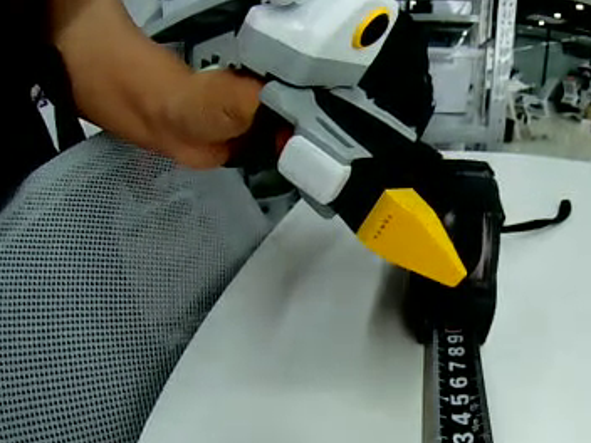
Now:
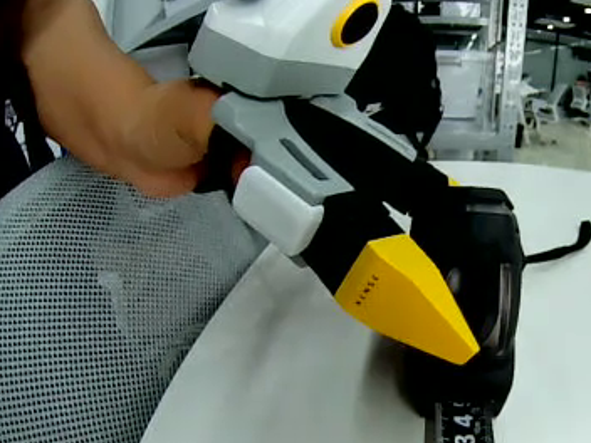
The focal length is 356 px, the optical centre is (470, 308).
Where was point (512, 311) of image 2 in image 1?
[493, 255]
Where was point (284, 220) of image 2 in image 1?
[321, 175]
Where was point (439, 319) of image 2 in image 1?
[436, 248]
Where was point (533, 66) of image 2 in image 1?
[523, 62]
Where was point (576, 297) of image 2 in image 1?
[557, 263]
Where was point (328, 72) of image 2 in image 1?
[348, 68]
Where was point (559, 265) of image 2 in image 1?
[539, 238]
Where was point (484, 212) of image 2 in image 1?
[471, 175]
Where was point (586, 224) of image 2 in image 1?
[566, 202]
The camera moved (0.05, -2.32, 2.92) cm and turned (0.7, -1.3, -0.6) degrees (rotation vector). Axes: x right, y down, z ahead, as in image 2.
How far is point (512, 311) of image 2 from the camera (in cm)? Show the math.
Match in image 1: (493, 255)
Lens distortion: small
Without the rotation = (493, 255) rotated by (-0.7, 1.3, 0.6) degrees = (502, 260)
Shift in y = 260 - 311 = -51 px
Pixels from centre = 260 - 308 = -48 px
Depth = (focal length · move down - pixels from centre · move ahead) / shift = (356 · (-2.32) - (-48) · 2.92) / (-51) = (-825.92 - (-140.16)) / (-51) = -685.76 / (-51) = 13.4 cm
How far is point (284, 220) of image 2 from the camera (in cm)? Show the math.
Match in image 1: (321, 175)
Lens distortion: too large to triangulate
Depth ≈ 10.0 cm
